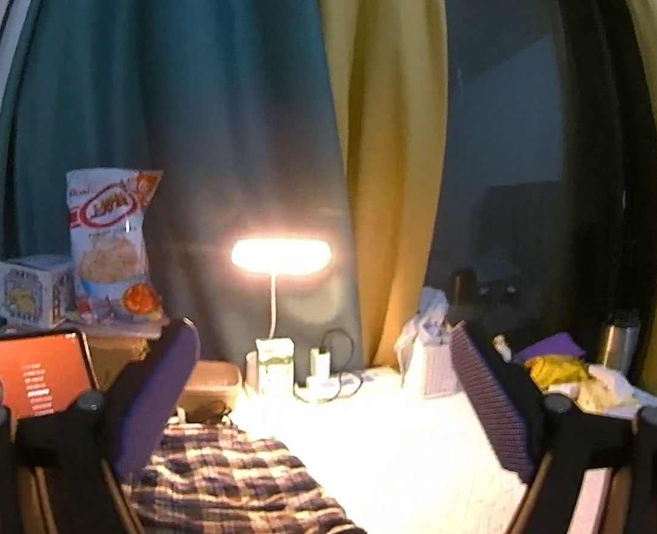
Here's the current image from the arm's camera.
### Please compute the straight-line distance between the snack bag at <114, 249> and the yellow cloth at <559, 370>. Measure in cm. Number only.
86.2

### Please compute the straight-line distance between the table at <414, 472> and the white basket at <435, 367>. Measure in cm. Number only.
25.1

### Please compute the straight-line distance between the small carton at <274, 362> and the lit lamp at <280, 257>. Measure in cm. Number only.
20.1

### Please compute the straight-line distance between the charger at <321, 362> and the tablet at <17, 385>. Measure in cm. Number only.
54.0

